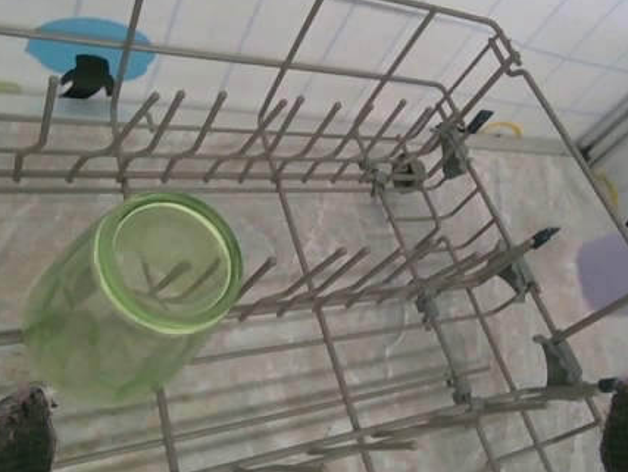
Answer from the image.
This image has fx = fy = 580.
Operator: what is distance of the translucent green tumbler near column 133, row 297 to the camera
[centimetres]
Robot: around 22.3 cm
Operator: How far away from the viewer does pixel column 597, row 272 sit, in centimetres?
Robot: around 44.0 cm
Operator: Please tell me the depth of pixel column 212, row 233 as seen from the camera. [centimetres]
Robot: around 25.6 cm
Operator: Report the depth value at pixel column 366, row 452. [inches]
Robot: around 13.9 in
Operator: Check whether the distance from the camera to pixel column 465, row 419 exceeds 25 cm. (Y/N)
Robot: Y
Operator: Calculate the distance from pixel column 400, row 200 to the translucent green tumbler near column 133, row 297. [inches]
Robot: around 13.4 in
